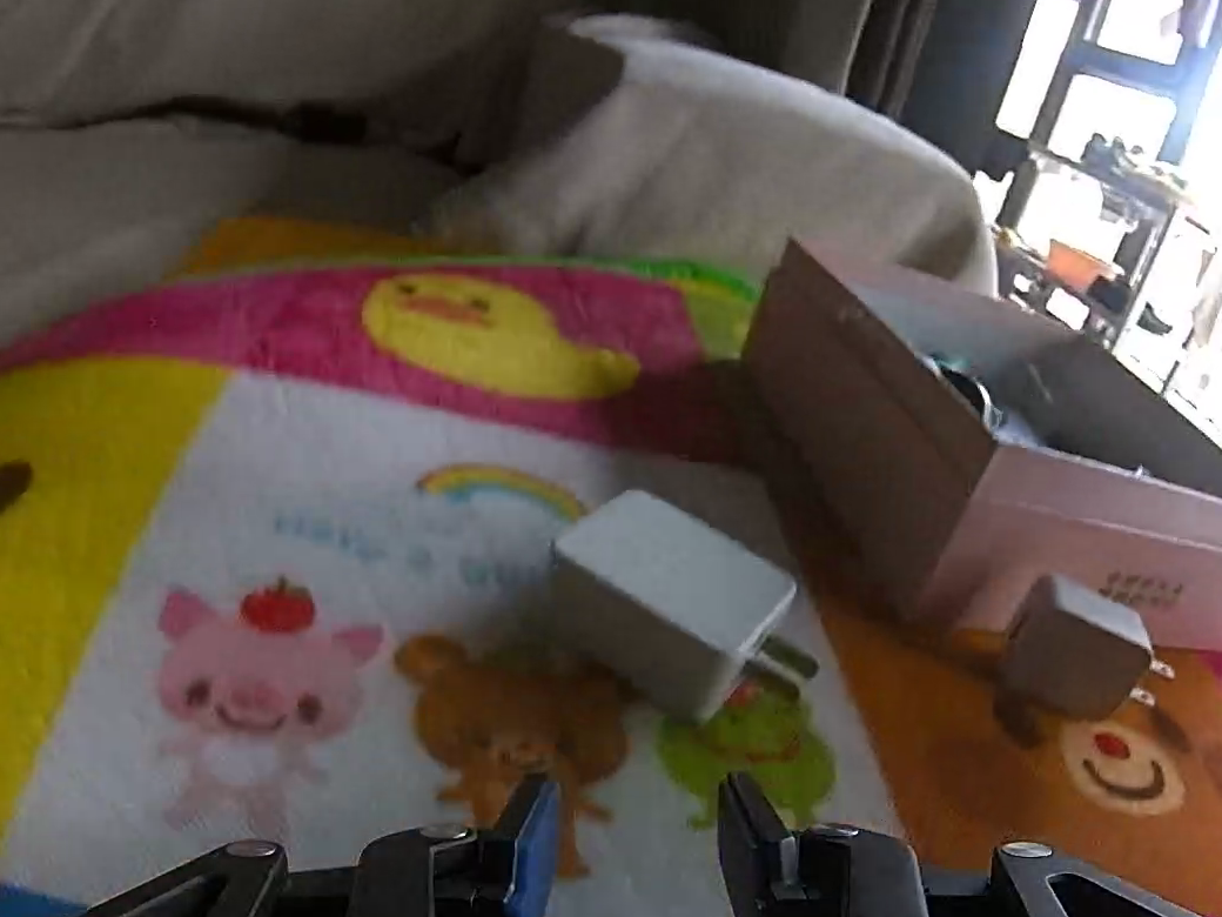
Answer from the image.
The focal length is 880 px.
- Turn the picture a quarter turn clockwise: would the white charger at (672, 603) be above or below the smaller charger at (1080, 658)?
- above
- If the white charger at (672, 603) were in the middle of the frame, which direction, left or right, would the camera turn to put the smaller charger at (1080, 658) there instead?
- right
